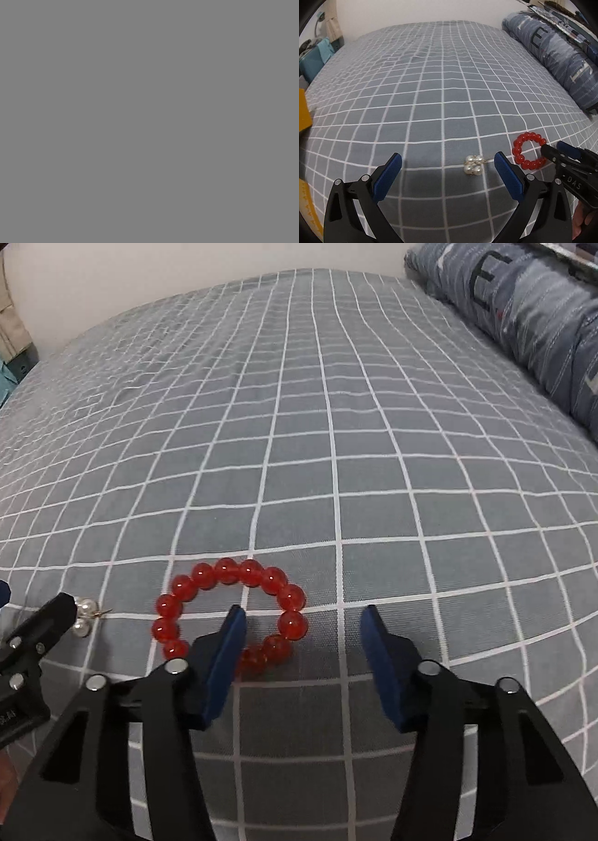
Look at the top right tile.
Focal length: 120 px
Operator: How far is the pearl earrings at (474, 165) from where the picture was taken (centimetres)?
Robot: The depth is 12.8 centimetres.
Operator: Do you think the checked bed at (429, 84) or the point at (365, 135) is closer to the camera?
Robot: The point at (365, 135), it seems.
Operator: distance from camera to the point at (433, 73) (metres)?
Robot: That's 0.259 metres.
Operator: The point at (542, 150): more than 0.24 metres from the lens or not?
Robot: no
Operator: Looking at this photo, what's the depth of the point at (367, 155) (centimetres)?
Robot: 13.0 centimetres or so.
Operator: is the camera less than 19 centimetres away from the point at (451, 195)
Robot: yes
